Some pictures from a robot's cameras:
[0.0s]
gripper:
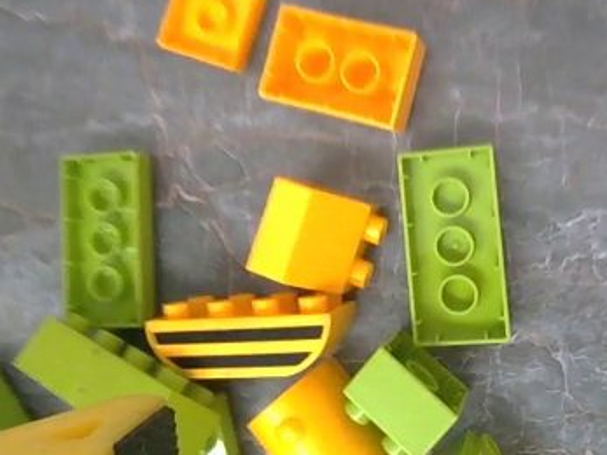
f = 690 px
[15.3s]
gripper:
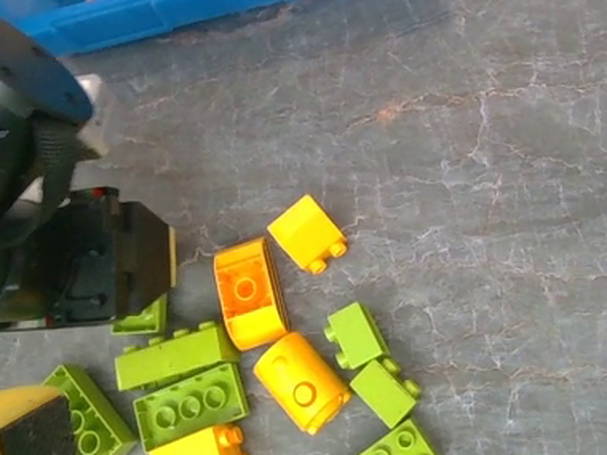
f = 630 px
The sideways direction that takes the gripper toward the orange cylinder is left.
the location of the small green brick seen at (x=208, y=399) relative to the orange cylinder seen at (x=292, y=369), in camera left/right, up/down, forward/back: 5 centimetres to the left, 3 centimetres down and 2 centimetres forward
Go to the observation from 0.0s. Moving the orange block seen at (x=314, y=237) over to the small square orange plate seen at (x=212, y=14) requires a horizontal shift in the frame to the left.
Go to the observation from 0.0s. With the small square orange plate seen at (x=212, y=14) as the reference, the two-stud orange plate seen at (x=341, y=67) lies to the right in the picture.
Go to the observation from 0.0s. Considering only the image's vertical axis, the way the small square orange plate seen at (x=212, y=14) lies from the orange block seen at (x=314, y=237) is up.
